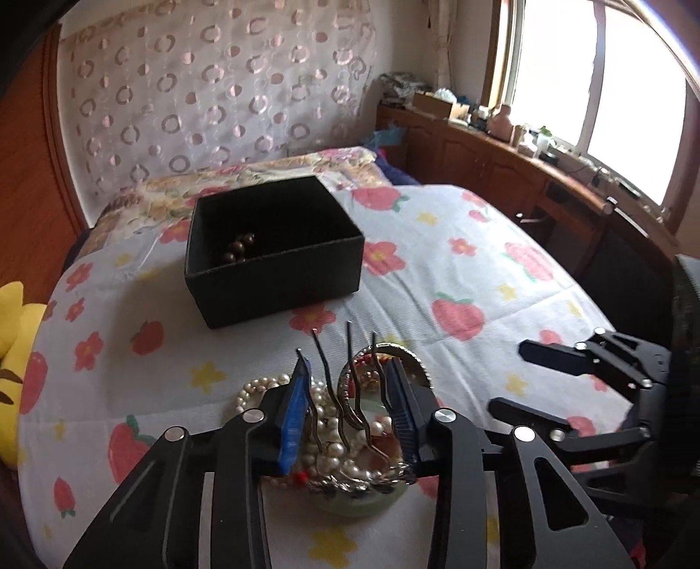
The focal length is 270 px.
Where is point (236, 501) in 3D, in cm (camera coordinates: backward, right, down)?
(-4.3, -2.5, 4.5)

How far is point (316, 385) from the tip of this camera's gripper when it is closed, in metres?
0.042

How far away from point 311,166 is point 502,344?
1186 mm

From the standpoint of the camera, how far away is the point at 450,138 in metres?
1.339

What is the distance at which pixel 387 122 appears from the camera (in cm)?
178.1

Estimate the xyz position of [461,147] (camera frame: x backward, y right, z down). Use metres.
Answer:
(-1.296, 0.654, -0.878)

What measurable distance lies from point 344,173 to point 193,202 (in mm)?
643

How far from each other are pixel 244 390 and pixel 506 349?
7.92 inches

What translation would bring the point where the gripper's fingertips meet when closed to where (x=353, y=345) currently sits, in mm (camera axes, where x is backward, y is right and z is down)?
(-60, 3, 0)

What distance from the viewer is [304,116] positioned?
1659mm

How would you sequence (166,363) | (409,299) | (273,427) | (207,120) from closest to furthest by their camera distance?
1. (273,427)
2. (166,363)
3. (409,299)
4. (207,120)

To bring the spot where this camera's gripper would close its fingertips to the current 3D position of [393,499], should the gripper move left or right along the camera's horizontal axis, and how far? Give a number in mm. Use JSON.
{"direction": "right", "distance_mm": 25}

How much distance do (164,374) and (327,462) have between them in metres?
0.134

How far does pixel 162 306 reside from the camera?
0.656 ft

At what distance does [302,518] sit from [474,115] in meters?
2.049

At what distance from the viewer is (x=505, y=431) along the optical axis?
146mm

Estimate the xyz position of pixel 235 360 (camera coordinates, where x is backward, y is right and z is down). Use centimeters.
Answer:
(-17.5, -8.1, 4.4)

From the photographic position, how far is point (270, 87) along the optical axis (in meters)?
1.399

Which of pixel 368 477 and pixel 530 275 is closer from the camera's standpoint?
pixel 368 477

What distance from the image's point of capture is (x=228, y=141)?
1.556 m

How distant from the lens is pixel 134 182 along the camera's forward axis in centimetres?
136.7

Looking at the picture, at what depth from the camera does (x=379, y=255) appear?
0.266 m

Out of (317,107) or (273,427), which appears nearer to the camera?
(273,427)

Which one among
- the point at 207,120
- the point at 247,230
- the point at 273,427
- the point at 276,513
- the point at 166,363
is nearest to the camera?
the point at 273,427

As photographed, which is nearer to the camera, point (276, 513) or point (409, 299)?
point (276, 513)

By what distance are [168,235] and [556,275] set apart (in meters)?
0.497

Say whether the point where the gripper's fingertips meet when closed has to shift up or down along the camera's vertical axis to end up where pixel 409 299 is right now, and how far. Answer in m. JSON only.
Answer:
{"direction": "up", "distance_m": 0.034}
